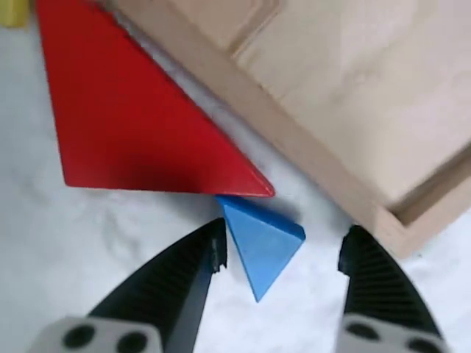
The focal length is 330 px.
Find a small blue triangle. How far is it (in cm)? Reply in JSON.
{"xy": [262, 238], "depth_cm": 11.4}
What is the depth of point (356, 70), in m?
0.099
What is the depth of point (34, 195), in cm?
11.6
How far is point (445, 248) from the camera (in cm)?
12.7
